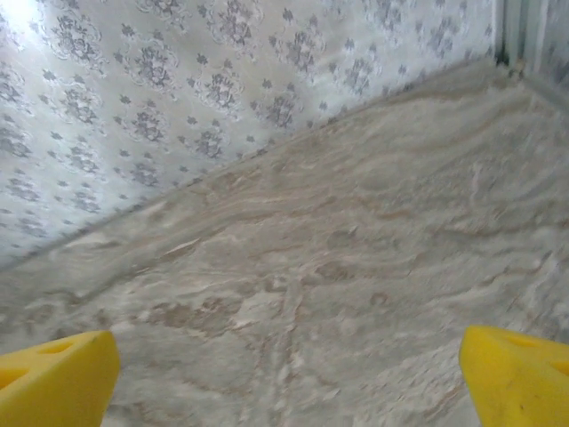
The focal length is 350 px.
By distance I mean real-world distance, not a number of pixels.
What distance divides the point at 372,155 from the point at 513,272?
0.201m

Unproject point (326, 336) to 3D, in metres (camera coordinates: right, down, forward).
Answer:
(0.035, 0.106, 0.299)

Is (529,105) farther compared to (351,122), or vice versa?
(351,122)

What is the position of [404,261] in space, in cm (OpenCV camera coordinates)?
(10.8, 4.3, 31.4)

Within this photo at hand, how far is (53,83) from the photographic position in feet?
1.402

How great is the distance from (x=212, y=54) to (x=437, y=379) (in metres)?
0.415

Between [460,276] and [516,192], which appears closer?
[460,276]

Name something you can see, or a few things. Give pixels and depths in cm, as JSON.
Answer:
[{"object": "wall", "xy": [178, 81], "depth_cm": 44.5}]

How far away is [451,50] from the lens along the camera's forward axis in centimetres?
46.1

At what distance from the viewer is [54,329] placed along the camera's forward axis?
449mm

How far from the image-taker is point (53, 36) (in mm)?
393

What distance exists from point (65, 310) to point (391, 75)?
21.57 inches

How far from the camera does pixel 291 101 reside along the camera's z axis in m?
0.484

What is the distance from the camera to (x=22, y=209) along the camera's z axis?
0.554 meters

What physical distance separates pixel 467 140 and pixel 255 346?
1.004 feet

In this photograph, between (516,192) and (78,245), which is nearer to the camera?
(516,192)

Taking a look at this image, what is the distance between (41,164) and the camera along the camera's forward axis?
50.2 cm

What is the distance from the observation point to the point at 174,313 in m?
0.384
